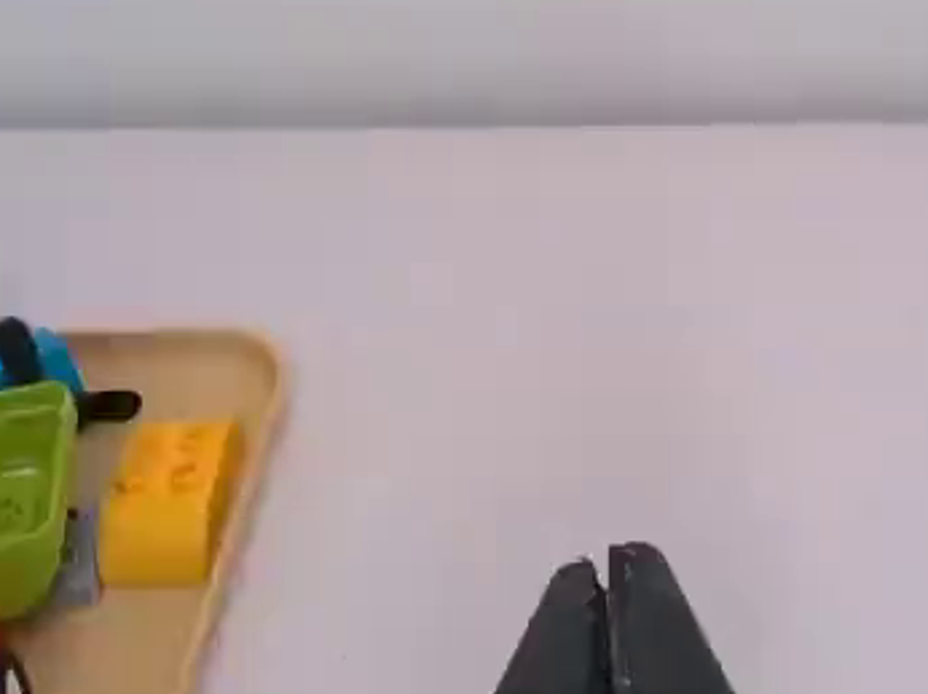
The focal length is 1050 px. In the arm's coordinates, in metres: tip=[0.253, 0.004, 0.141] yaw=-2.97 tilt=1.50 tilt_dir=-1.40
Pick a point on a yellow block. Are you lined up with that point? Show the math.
Yellow block: at (170, 502)
Where the gripper would land if lowered vertically: below the image
Gap right in the image ≈ -0.131 m
Gap up in the image ≈ 0.167 m
Image right, in the arm's axes = (cos(yaw), sin(yaw)) = (cos(-2.97), sin(-2.97)) = (-0.985, -0.171)
Image up, in the arm's axes = (-sin(yaw), cos(yaw)) = (0.171, -0.985)
Move = gap right × image right + gap up × image up = -0.131 × (-0.985, -0.171) + 0.167 × (0.171, -0.985) = (0.158, -0.142) m
Target = tip + move = (0.253, 0.004) + (0.158, -0.142) = (0.411, -0.138) m
Distance to move = √(0.158² + (-0.142)²) = 0.212 m
Lined up (within 0.02 m)? 0.212 ≥ 0.02, so no
